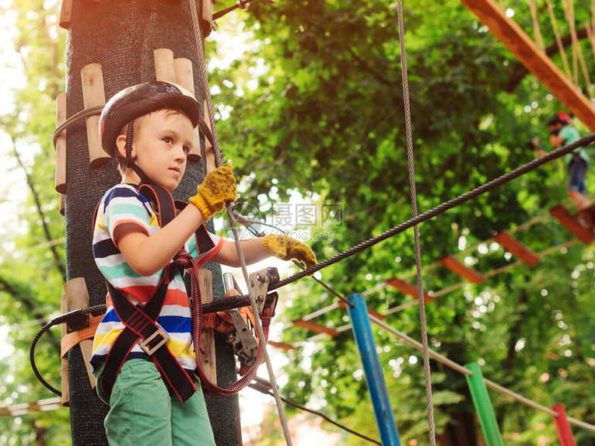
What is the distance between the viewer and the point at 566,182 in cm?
1111

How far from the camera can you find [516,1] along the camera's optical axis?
30.3 ft

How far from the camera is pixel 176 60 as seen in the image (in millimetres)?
2513

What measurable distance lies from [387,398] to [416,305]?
680 centimetres

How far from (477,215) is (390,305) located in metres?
1.92

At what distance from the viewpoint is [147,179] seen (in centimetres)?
184

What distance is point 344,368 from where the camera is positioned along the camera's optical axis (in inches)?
429

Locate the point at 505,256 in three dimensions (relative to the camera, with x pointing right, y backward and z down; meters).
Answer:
(3.31, -10.35, 0.54)

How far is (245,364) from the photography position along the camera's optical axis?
220 cm

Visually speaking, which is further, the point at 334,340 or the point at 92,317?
the point at 334,340

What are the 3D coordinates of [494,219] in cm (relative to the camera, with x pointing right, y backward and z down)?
(276, -909, -5)

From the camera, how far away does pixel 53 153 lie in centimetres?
1052

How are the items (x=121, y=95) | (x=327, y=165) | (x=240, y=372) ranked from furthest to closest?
1. (x=327, y=165)
2. (x=240, y=372)
3. (x=121, y=95)

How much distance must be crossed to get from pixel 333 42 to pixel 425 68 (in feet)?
4.53

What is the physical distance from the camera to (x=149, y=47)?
2.50m

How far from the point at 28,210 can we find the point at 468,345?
8.80 meters

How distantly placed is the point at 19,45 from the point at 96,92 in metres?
9.73

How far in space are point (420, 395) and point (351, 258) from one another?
4.65m

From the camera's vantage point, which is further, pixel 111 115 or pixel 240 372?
pixel 240 372

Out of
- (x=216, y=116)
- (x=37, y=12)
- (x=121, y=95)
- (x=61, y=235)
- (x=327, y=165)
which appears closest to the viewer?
(x=121, y=95)

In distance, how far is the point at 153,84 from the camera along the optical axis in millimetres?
1893

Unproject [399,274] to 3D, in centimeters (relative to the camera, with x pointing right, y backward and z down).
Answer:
(147, -930, 75)
